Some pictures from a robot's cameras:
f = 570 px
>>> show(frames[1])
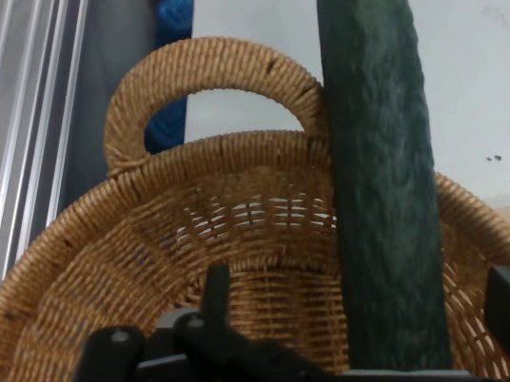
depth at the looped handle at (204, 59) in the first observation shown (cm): 23.0
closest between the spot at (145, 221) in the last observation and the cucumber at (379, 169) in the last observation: cucumber at (379, 169) in the last observation
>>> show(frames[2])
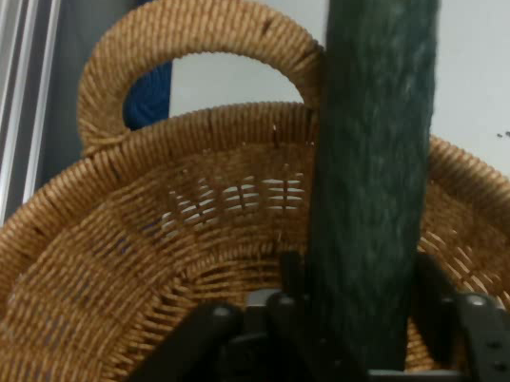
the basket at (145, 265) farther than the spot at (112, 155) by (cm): 4.8
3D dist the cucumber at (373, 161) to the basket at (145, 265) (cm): 16.9
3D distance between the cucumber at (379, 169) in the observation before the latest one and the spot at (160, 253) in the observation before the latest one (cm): 14.9
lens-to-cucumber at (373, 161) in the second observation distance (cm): 14.9
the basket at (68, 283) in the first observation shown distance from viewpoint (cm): 28.5
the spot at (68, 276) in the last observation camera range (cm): 26.7
